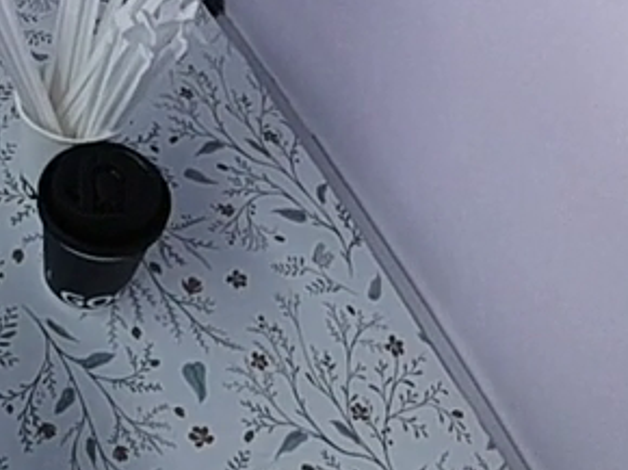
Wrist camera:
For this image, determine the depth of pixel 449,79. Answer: 60.3cm
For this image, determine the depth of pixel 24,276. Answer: 52.9cm
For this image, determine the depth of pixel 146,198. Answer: 46.3cm
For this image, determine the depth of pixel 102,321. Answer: 53.4cm
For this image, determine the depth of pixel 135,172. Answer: 47.2cm
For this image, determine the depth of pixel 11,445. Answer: 45.3cm
